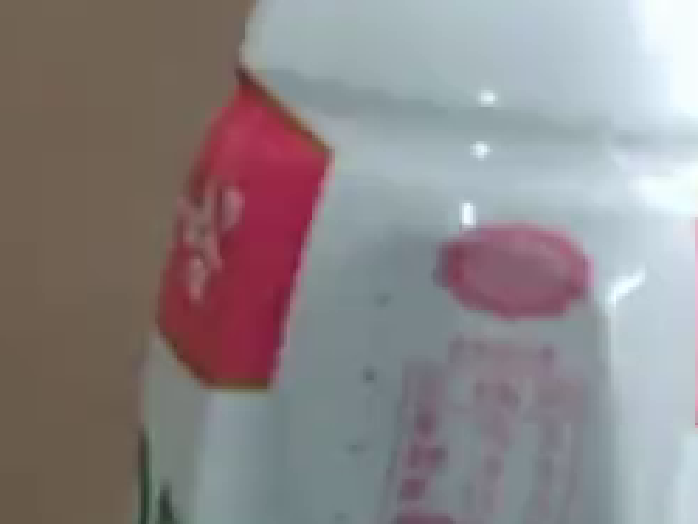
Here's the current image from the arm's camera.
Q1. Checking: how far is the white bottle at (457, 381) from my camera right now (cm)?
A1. 8.5cm

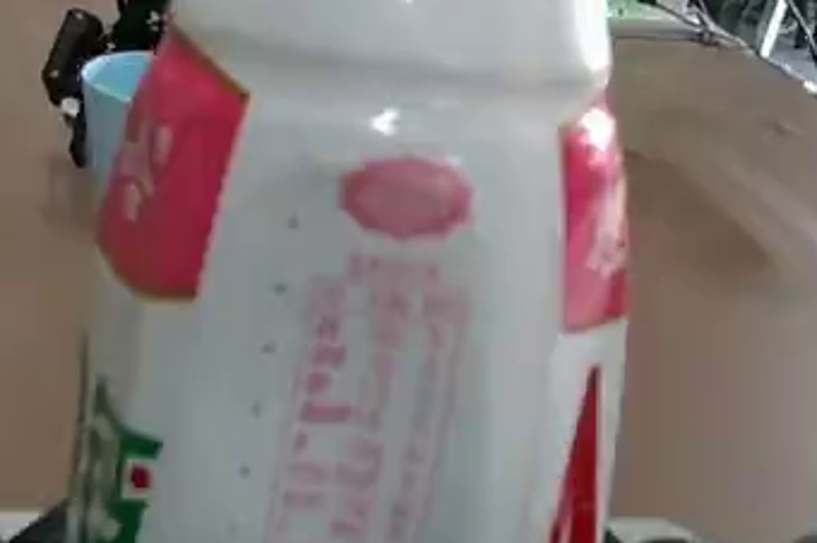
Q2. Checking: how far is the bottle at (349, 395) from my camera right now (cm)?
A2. 8.7cm

